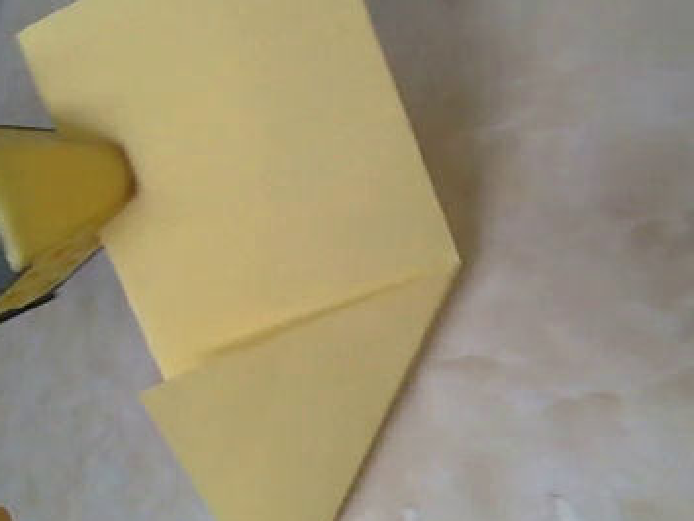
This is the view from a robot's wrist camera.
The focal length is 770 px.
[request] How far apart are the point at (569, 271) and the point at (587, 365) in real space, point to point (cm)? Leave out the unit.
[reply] 2.3
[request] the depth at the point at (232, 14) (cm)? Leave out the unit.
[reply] 19.9
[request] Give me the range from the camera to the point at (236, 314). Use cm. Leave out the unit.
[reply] 22.0
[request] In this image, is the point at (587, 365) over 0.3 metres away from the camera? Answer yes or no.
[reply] no
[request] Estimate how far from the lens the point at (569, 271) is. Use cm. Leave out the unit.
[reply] 18.6
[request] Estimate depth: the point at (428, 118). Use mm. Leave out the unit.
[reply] 234
